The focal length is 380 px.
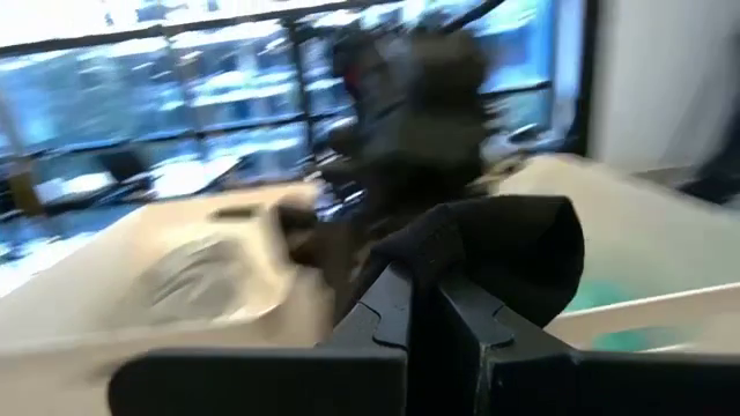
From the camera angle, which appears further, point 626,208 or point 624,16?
point 624,16

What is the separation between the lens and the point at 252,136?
331.4cm

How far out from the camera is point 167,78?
3154 mm

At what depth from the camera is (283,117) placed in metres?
3.289

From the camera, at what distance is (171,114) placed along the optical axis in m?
3.245

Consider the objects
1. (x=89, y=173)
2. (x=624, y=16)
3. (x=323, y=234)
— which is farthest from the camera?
(x=624, y=16)

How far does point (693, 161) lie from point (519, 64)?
1.651 metres

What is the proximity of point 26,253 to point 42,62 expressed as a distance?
171.4cm

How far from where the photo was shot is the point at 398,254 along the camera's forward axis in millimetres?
98

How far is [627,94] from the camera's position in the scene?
2.883 meters

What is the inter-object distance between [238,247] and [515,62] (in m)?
3.392

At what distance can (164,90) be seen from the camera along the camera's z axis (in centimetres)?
318.5

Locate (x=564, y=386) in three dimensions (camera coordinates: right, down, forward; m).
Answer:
(0.018, 0.017, 0.035)

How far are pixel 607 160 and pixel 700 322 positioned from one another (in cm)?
331.8

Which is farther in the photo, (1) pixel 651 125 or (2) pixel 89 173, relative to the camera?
(1) pixel 651 125

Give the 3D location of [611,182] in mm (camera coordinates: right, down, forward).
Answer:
(304, -38, 475)

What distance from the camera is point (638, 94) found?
2887 mm
